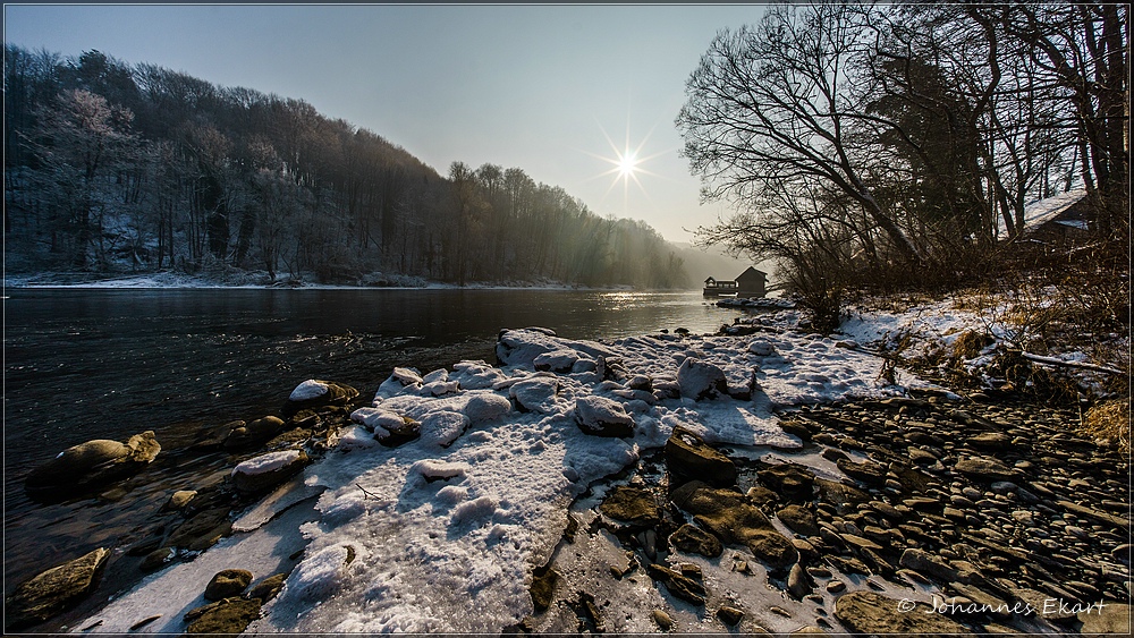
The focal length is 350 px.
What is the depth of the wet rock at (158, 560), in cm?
230.5
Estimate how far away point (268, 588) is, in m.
1.949
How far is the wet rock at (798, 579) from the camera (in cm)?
189.4
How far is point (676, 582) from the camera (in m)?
1.935
